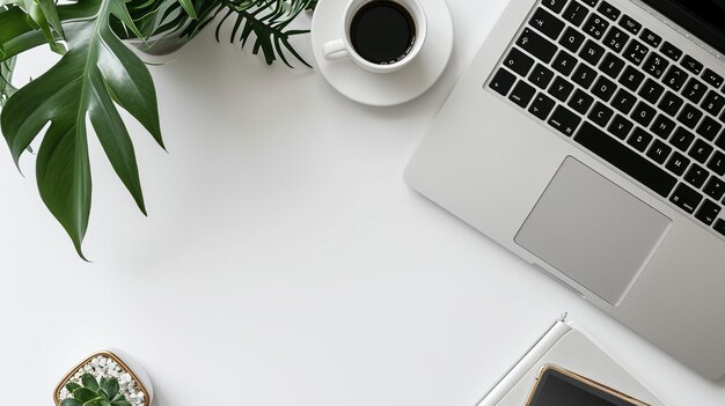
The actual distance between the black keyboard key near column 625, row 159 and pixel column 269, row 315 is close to 34.0 cm.
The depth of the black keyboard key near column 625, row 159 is 96.6 cm.
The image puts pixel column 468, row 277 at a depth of 101.2 cm.
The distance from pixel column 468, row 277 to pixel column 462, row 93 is 16.4 cm.
